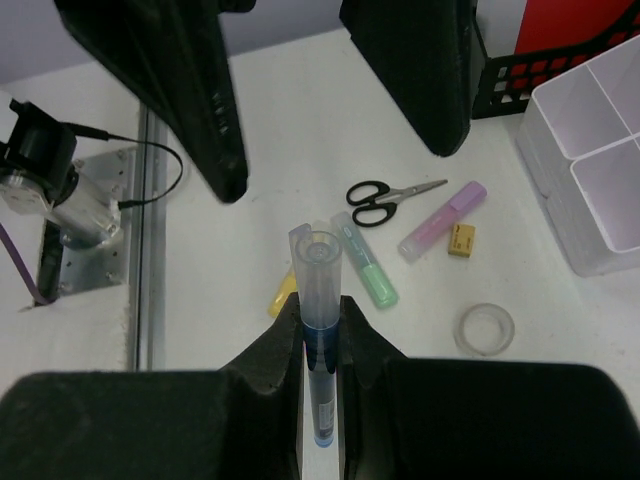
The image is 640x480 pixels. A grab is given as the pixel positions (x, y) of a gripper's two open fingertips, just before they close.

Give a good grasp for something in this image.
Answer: [[436, 202], [477, 216]]

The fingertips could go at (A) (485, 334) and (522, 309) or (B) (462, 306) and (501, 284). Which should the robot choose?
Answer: A

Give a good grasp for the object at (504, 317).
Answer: [[488, 327], [512, 308]]

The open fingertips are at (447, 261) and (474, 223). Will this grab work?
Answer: Yes

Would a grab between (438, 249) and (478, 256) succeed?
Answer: Yes

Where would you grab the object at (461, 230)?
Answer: [[443, 255], [478, 229]]

